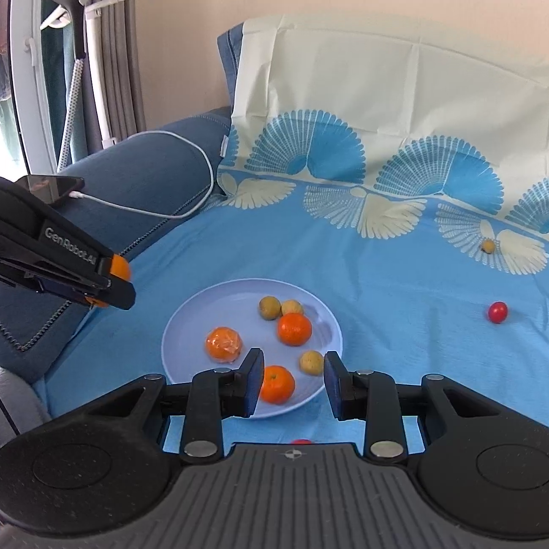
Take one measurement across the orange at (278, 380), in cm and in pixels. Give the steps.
Physical size ≈ 3.6 cm
Edge pixels: (274, 404), (281, 366)
Size in pixels = √((281 − 274)² + (404 − 366)²) = 39 px
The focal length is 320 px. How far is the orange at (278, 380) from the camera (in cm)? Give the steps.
Depth = focal length × physical size ÷ size in pixels = 320 × 3.6 ÷ 39 = 29.5 cm
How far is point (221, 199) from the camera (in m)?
0.645
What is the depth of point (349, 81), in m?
0.539
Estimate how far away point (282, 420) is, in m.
0.276
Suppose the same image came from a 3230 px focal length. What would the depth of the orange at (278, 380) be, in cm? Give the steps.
Depth = focal length × physical size ÷ size in pixels = 3230 × 3.6 ÷ 39 = 298.2 cm
